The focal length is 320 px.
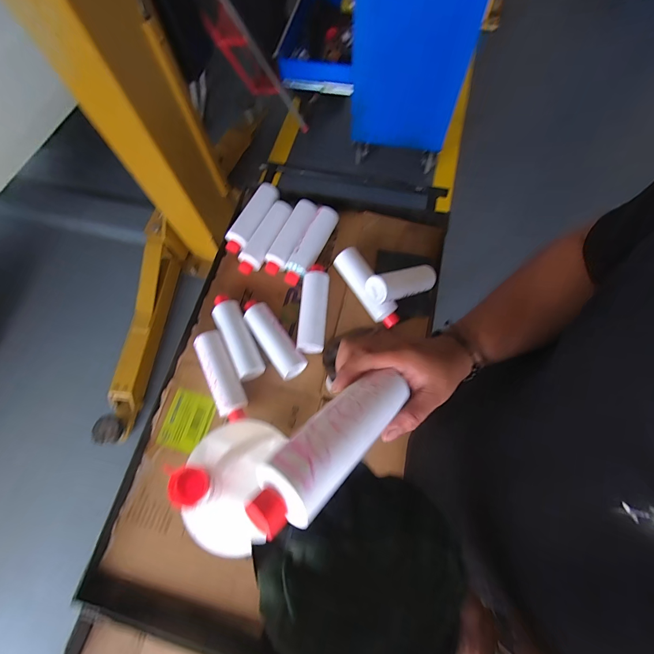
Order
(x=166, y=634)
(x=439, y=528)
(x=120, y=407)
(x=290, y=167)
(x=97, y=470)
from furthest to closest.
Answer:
(x=97, y=470) → (x=120, y=407) → (x=290, y=167) → (x=166, y=634) → (x=439, y=528)

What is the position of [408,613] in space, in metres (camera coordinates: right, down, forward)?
(0.059, 0.208, 0.235)

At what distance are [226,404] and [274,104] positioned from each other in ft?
6.077

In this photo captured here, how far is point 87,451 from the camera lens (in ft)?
5.377

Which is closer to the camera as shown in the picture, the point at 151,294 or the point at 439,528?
the point at 439,528

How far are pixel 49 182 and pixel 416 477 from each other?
2475 mm

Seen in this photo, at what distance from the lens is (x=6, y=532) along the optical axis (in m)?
1.435

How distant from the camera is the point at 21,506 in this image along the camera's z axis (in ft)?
4.869

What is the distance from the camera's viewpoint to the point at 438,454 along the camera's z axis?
1.055ft

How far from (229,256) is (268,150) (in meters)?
1.507

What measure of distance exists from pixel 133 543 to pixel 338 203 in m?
0.728

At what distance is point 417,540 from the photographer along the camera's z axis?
27.1 centimetres

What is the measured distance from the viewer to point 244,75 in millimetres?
1694

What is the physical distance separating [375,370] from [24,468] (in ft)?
6.620

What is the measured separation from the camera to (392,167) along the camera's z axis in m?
1.776

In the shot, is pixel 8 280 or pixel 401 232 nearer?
pixel 401 232

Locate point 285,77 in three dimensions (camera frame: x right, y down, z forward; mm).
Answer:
(-196, -1184, 1537)

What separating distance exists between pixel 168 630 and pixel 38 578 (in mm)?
1523

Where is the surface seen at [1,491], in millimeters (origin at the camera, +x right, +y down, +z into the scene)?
(-1484, 750, 1475)

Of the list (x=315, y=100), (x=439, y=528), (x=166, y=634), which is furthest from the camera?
(x=315, y=100)

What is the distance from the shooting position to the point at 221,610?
18.99 inches

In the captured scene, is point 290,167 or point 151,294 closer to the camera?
point 290,167

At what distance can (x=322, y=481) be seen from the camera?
224 mm
